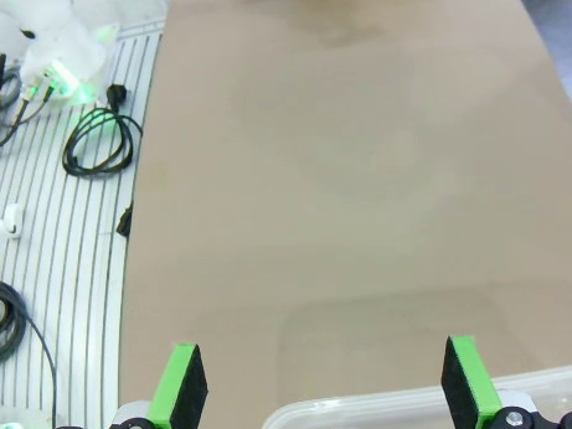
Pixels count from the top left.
Of the point at (514, 20) and the point at (112, 164), the lower depth value goes to the point at (514, 20).
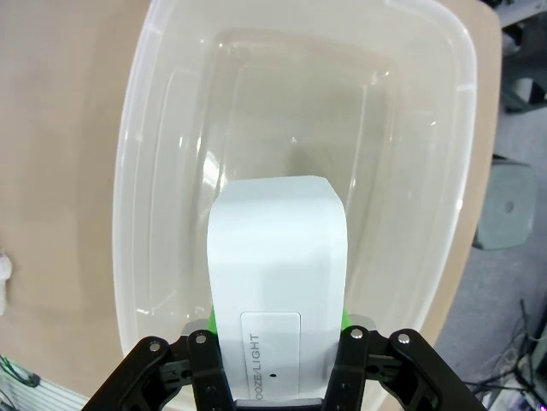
Of the point at (289, 229) and the point at (20, 332), the lower depth value goes to the point at (289, 229).
